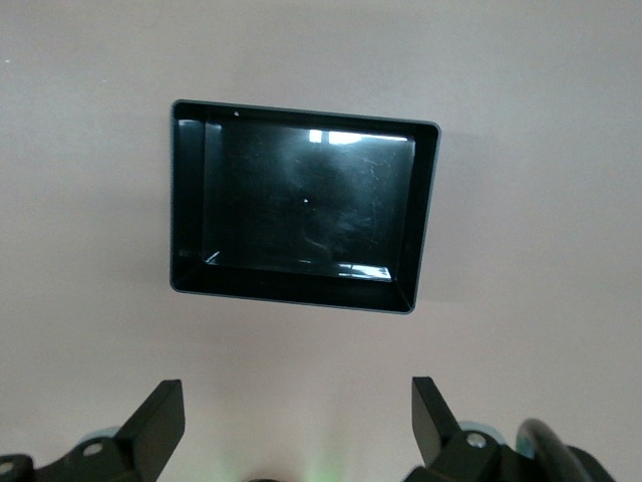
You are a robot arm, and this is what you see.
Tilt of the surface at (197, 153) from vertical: 6°
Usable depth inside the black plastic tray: 8.8 cm
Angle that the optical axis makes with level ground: 77°
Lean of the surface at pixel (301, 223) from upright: 90°
